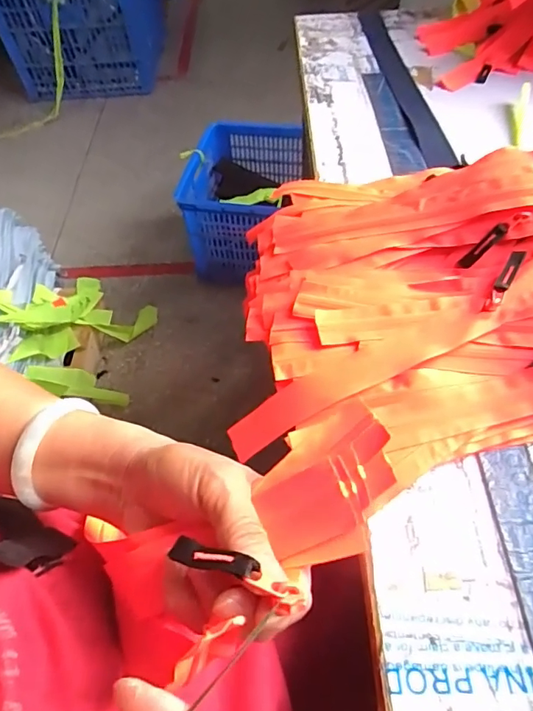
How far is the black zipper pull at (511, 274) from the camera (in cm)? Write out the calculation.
Endpoints: (521, 251), (498, 292)
True size ≈ 3.9 cm
Size in the image = √((521 − 498)² + (292 − 251)²) = 47 px
Focal length ≈ 470 px
Distance from the camera = focal length × true size ÷ size in the image = 470 × 3.9 ÷ 47 = 39.0 cm
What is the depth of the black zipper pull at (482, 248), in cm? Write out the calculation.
Endpoints: (458, 268), (508, 224)
True size ≈ 5.7 cm
Size in the image = √((508 − 458)² + (268 − 224)²) = 67 px
Distance from the camera = focal length × true size ÷ size in the image = 470 × 5.7 ÷ 67 = 40.0 cm
